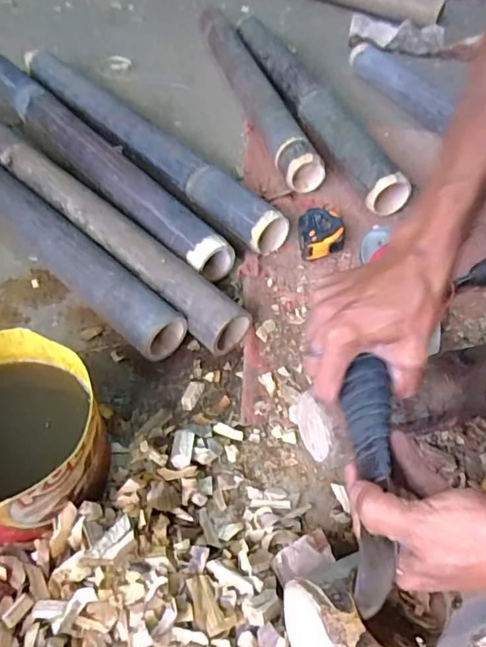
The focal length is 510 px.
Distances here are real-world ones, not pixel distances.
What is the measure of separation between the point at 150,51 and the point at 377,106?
486 millimetres

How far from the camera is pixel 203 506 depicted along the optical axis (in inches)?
17.39

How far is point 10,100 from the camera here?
841 mm

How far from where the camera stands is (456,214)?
318mm

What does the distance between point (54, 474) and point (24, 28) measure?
1.152m

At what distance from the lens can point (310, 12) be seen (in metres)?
1.194

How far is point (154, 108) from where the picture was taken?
888 millimetres

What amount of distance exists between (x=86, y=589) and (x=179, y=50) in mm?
1005

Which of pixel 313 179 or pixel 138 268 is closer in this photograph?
pixel 138 268

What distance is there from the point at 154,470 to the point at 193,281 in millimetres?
201

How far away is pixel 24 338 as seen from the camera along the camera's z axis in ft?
1.448

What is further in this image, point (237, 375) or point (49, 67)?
point (49, 67)

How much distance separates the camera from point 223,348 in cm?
54.1

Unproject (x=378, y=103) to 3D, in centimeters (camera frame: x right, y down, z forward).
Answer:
(24.4, -39.4, 91.7)

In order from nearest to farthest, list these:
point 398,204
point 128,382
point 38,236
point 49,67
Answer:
1. point 128,382
2. point 38,236
3. point 398,204
4. point 49,67

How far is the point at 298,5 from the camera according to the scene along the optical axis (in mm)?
1214

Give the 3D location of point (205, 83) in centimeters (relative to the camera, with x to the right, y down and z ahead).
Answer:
(-6.9, -44.4, 94.6)

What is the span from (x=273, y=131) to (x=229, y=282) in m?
0.282

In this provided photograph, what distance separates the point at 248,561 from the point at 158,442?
136 mm

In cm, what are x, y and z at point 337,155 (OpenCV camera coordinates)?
(13.7, -24.3, 74.2)

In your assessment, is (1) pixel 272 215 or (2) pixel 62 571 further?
(1) pixel 272 215

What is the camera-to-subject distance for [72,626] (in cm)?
36.7

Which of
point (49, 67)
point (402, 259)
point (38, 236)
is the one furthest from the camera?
point (49, 67)
